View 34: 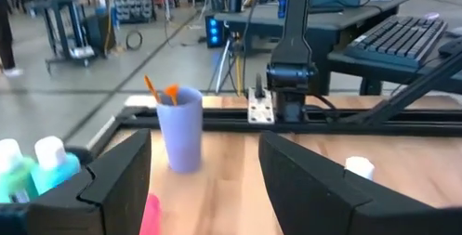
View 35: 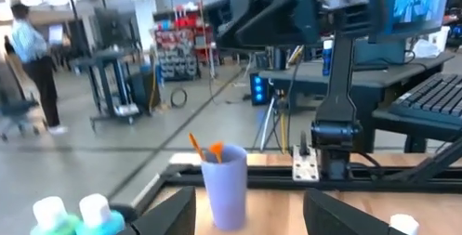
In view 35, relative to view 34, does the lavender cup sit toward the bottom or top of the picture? bottom
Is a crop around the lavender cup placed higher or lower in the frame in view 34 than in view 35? higher
